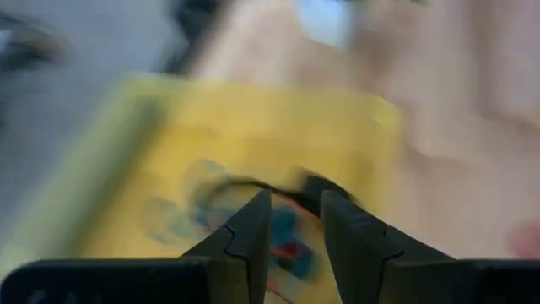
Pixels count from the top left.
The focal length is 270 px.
The bin at x=253, y=127 is located 168 mm from the end effector's fingertips.
